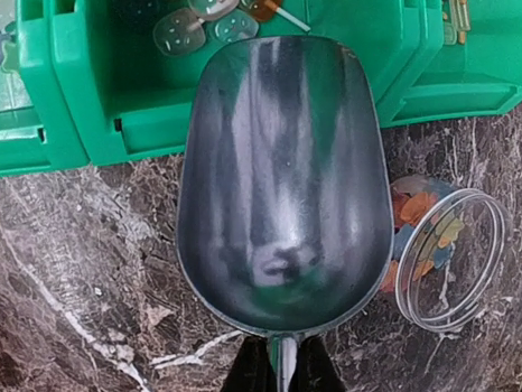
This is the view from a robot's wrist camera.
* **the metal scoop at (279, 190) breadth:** 0.056 metres.
